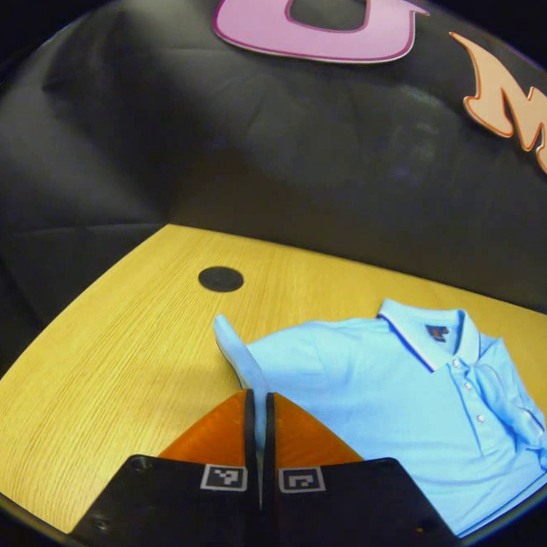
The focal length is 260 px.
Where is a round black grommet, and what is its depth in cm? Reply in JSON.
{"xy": [221, 278], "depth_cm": 29.5}
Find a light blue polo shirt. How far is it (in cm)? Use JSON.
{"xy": [421, 401], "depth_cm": 19.3}
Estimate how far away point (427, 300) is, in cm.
34.9
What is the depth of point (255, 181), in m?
0.331
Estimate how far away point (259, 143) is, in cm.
29.2
